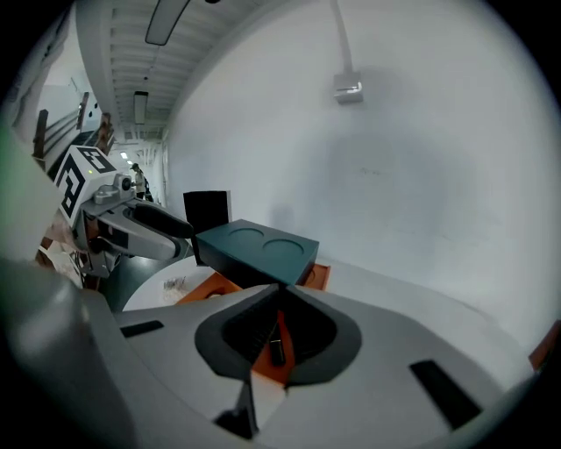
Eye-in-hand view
**Which sits further from the lens, the spot at pixel (321,241) or the spot at pixel (173,195)? Answer in JSON.**
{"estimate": "spot at pixel (173,195)"}

**Which sits further from the lens, the spot at pixel (400,258) or the spot at pixel (300,143)? Answer in JSON.**
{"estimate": "spot at pixel (300,143)"}

**Which sits further from the lens, the spot at pixel (182,145) or the spot at pixel (305,228)? Answer in JSON.**
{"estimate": "spot at pixel (182,145)"}

**Depth of the spot at pixel (275,220) from the viewer, in m? Answer in JSON.**
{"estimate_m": 0.596}

